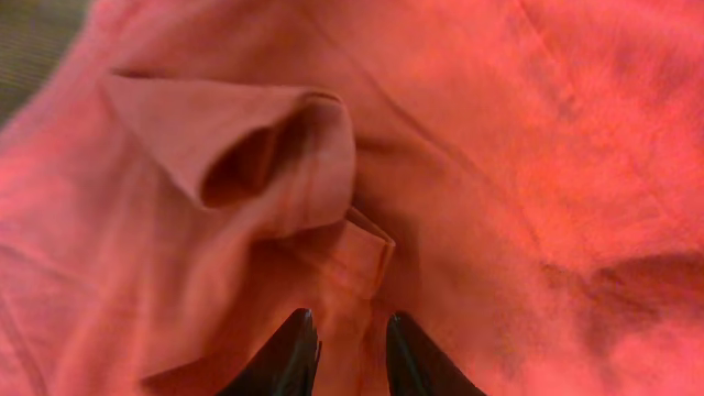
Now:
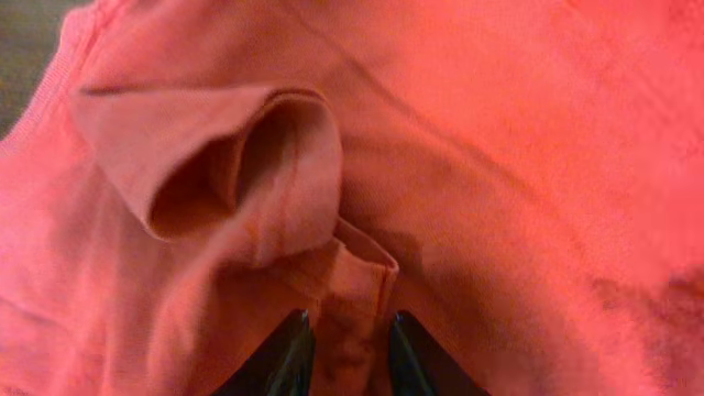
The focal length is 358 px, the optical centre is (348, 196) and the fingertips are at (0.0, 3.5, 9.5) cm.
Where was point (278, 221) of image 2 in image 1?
[303, 201]
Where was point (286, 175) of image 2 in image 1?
[308, 164]
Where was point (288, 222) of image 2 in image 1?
[311, 203]
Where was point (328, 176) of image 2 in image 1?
[344, 168]
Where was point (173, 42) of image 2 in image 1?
[201, 36]
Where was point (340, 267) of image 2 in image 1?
[345, 243]
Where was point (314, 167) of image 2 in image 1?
[332, 160]
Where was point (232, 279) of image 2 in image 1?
[257, 248]
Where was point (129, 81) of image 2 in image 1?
[158, 66]
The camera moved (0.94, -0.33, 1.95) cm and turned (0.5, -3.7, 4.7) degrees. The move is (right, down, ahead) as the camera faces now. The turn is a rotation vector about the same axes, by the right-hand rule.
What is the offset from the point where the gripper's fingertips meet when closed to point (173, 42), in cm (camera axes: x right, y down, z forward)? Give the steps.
In image 1: (201, 36)
Lens distortion: small
Corrected for the turn = (201, 36) rotated by (-0.5, 3.7, -4.7) degrees = (216, 55)
Parallax in x = 216 − 173 = 43 px
Pixels from centre = 216 − 348 = -132 px
Depth = (focal length × move right − pixels from centre × move ahead) ÷ parallax = (358 × 0.94 − (-132) × 1.95) ÷ 43 = (336.52 − (-257.4)) ÷ 43 = 593.92 ÷ 43 = 13.8 cm
Right of the camera = (x − centre x) × depth ÷ focal length = (173 − 348) × 13.8 ÷ 358 = -6.7 cm
Down from the camera = (y − centre y) × depth ÷ focal length = (42 − 196) × 13.8 ÷ 358 = -5.9 cm
From the fingertips = (right, down, depth) − fingertips = (-6.7, -5.9, 13.8) − (0.0, 3.5, 9.5) = (-6.7, -9.4, 4.3) cm
Between the fingers? no
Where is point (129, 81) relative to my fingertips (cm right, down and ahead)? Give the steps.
In image 1: (158, 66)
Lens distortion: small
Corrected for the turn = (158, 66) rotated by (-0.5, 3.7, -4.7) degrees = (178, 88)
Parallax in x = 178 − 129 = 49 px
Pixels from centre = 178 − 348 = -170 px
Depth = (focal length × move right − pixels from centre × move ahead) ÷ parallax = (358 × 0.94 − (-170) × 1.95) ÷ 49 = (336.52 − (-331.5)) ÷ 49 = 668.02 ÷ 49 = 13.6 cm
Right of the camera = (x − centre x) × depth ÷ focal length = (129 − 348) × 13.6 ÷ 358 = -8.3 cm
Down from the camera = (y − centre y) × depth ÷ focal length = (81 − 196) × 13.6 ÷ 358 = -4.4 cm
From the fingertips = (right, down, depth) − fingertips = (-8.3, -4.4, 13.6) − (0.0, 3.5, 9.5) = (-8.3, -7.9, 4.1) cm
Between the fingers? no
